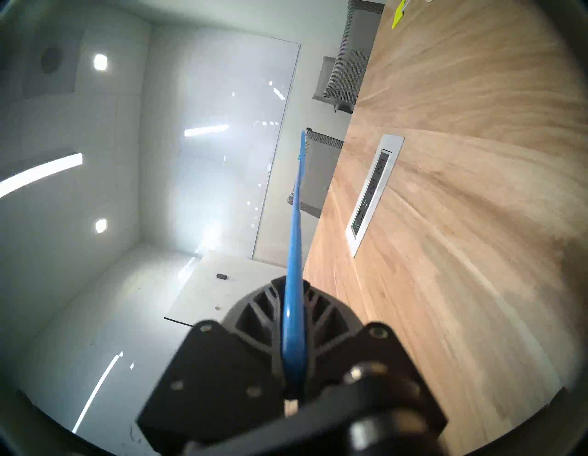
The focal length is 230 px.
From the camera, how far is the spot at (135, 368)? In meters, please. 1.72
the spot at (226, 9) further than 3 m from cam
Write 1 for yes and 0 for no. 0
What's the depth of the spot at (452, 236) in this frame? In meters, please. 0.20
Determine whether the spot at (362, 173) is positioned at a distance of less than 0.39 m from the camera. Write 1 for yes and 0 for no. 0
